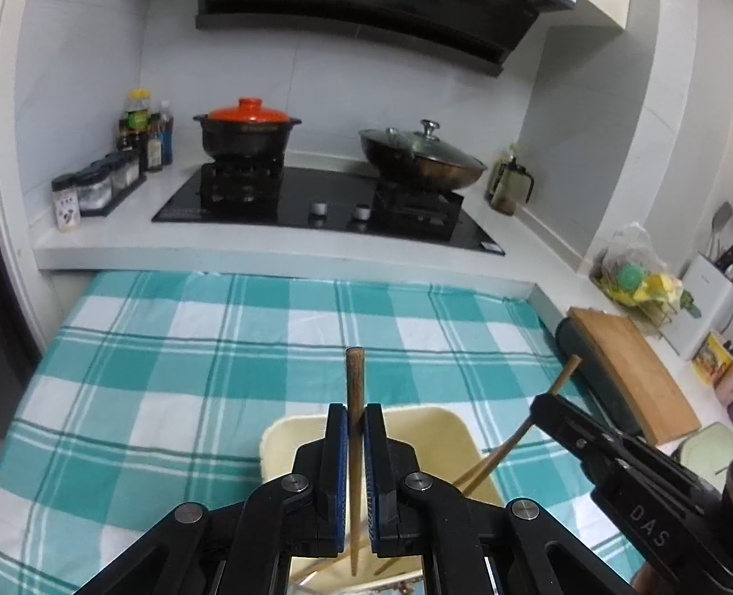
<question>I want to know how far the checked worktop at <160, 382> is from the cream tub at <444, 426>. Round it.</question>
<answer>0.32 metres</answer>
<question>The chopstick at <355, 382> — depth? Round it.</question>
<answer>0.12 metres</answer>
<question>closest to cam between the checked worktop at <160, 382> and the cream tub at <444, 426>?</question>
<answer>The cream tub</answer>
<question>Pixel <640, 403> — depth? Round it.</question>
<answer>0.38 metres</answer>
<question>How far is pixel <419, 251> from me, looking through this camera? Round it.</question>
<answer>0.64 metres</answer>
